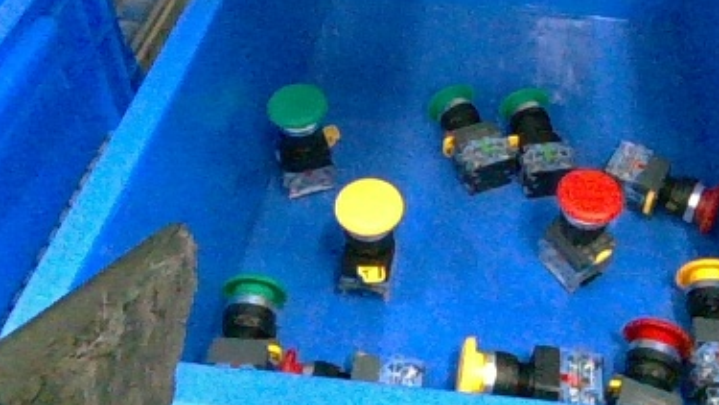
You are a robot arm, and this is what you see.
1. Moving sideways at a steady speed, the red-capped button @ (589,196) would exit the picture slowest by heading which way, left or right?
left
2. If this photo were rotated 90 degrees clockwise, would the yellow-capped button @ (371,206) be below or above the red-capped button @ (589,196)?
above
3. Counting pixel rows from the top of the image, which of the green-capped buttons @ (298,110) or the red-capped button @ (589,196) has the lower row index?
the green-capped buttons
